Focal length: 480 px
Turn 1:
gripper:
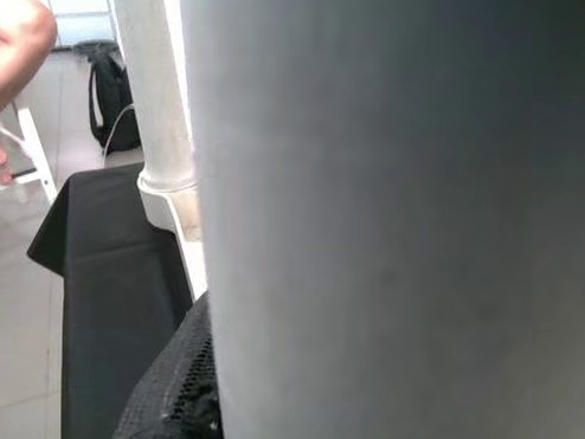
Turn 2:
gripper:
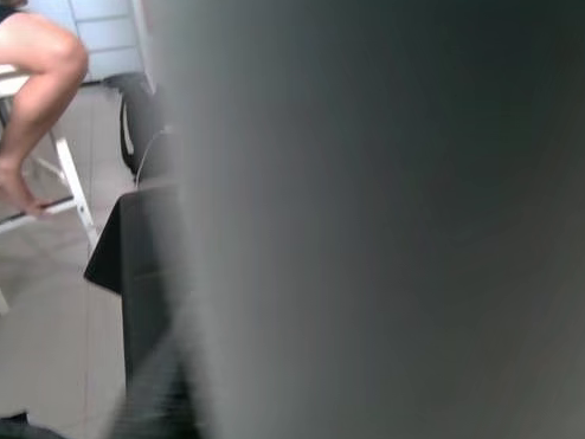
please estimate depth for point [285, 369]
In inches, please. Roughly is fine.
roughly 2in
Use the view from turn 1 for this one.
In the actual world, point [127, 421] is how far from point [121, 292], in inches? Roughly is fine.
roughly 12in
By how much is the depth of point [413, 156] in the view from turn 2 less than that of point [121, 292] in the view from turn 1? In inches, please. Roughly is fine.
12in
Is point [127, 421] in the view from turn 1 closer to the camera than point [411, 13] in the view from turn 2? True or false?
false
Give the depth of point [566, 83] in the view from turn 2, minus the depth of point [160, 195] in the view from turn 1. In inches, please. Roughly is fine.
-14in
